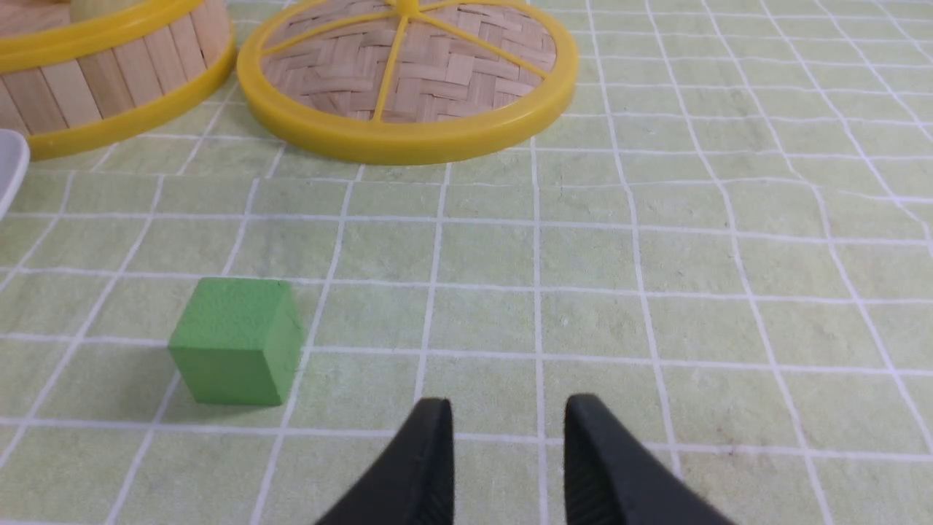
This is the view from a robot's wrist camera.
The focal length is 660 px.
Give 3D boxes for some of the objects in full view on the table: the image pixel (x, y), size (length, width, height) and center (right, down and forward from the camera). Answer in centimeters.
- green block: [235, 341], [3.6, 3.4, 3.5], [-8.4, 3.2, 25.5] cm

